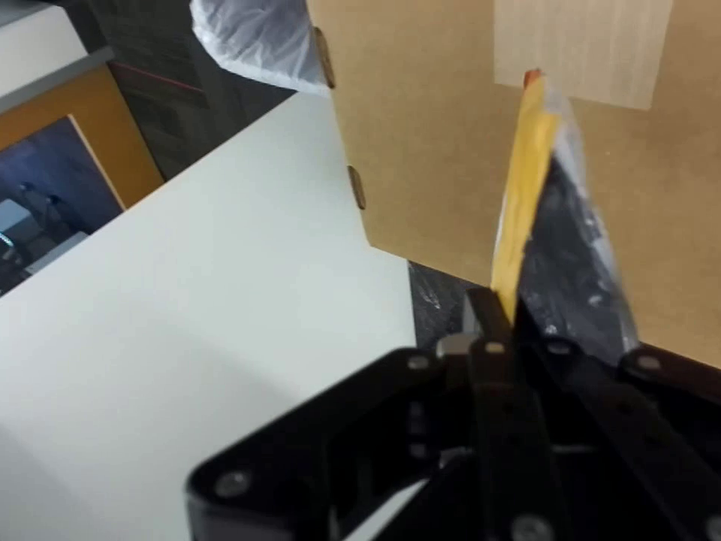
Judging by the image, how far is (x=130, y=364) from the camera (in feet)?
2.461

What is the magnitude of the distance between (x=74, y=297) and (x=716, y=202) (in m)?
0.870

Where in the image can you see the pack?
[523, 203]

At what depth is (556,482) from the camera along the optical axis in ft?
0.248

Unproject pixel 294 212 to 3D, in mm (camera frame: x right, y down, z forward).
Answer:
(-110, -99, 943)

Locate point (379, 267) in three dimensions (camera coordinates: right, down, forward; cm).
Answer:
(2.9, -0.5, 81.2)

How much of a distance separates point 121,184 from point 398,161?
10.165ft

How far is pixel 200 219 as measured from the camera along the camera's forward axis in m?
0.970

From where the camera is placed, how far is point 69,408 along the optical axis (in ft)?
2.345

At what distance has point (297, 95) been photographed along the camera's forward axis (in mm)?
1250

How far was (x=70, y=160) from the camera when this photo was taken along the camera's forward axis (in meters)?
3.151

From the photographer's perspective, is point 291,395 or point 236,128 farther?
point 236,128

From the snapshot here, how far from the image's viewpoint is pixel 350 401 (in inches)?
4.20

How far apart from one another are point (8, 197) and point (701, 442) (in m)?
4.947

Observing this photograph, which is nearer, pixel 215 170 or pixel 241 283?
pixel 241 283

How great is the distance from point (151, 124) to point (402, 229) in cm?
281.9

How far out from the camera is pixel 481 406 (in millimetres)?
97

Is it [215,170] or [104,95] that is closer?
[215,170]
